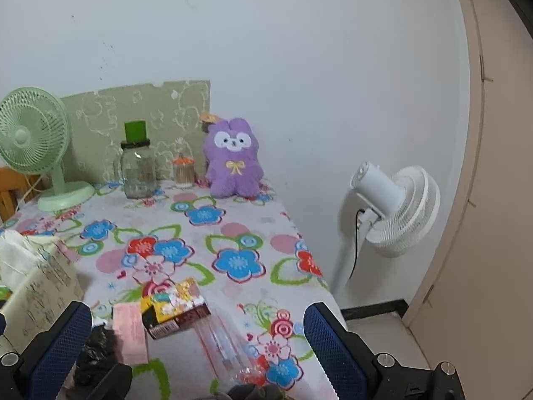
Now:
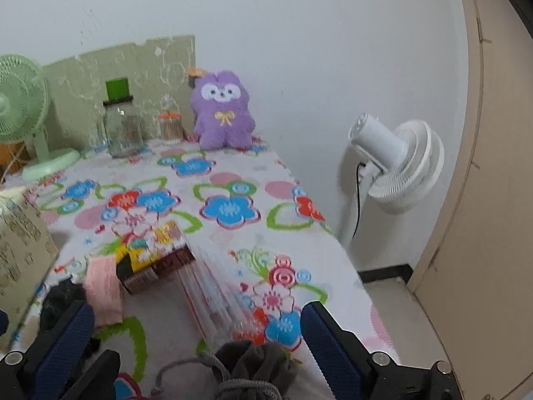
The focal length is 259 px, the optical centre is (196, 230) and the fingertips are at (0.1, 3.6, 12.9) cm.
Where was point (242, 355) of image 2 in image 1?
[248, 395]
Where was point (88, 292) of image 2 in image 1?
[117, 336]
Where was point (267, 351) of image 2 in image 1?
[267, 392]
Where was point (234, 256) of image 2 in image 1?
[242, 309]
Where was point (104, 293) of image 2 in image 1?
[131, 338]
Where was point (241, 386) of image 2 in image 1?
out of view
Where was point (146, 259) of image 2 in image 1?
[169, 312]
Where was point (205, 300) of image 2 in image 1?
[218, 349]
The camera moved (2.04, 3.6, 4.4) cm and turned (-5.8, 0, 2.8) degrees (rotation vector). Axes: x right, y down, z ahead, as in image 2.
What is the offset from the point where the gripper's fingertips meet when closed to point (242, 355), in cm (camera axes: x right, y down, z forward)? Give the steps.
Match in image 1: (248, 395)
Lens distortion: too large to triangulate
Depth by eye ≈ 14.7 cm
Right of the camera ≈ 2.9 cm
Down from the camera ≈ 7.8 cm
From the fingertips = (right, down, depth) - fingertips = (2.9, 7.8, 14.7) - (0.1, 3.6, 12.9) = (2.8, 4.2, 1.8) cm
Between the fingers? no
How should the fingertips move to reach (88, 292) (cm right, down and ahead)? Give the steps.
Match in image 1: (117, 336)
Lens distortion: large, but it has little effect on this depth
With the camera's turn undone = (117, 336) rotated by (5.8, 0, -2.8) degrees = (124, 310)
Shift in x = 124 - 88 = 36 px
Pixels from centre = 124 - 196 = -72 px
Depth = (focal length * move right - pixels from centre * move ahead) / shift = (259 * 2.04 - (-72) * 4.4) / 36 = (528.36 - (-316.8)) / 36 = 845.16 / 36 = 23.5 cm
Right of the camera ≈ -10.7 cm
Down from the camera ≈ 6.1 cm
From the fingertips = (right, down, depth) - fingertips = (-10.7, 6.1, 23.5) - (0.1, 3.6, 12.9) = (-10.8, 2.5, 10.6) cm
Between the fingers? no
